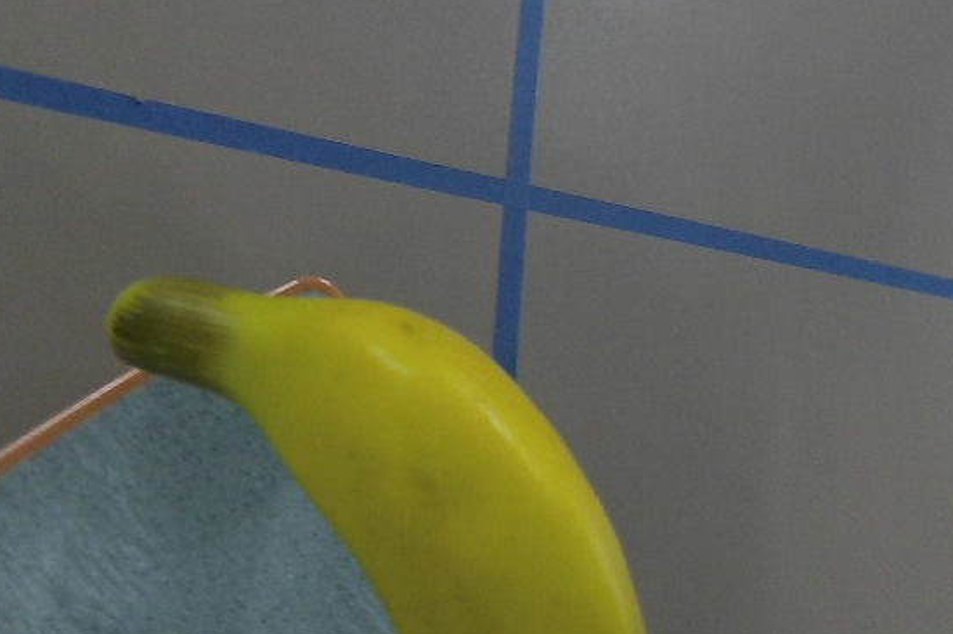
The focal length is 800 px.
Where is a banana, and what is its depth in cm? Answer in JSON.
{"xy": [466, 511], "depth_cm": 12.8}
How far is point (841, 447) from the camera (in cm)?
35.0
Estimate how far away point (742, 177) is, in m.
0.348
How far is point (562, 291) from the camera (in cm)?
30.5
